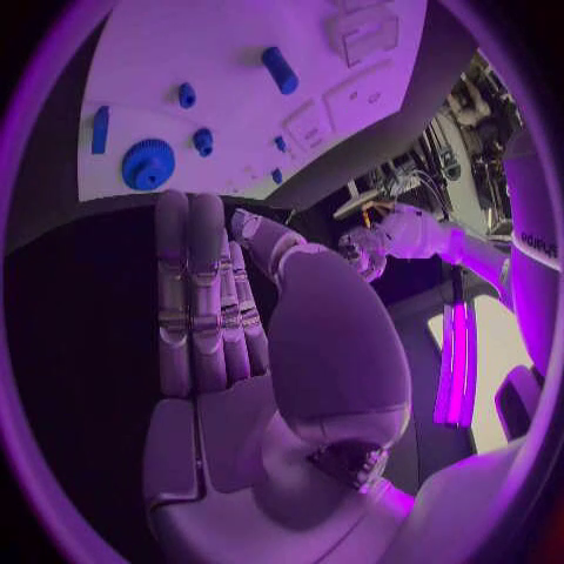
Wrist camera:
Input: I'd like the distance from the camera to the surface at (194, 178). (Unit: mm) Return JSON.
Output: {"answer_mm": 189}
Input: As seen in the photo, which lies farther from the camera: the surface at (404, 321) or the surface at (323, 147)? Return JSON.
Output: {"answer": "surface at (404, 321)"}
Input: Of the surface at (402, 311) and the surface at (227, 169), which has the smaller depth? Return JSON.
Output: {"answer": "surface at (227, 169)"}
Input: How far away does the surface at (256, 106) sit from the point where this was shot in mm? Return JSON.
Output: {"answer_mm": 130}
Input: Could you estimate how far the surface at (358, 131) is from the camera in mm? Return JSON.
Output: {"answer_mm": 246}
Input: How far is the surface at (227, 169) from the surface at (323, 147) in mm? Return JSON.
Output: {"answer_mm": 194}
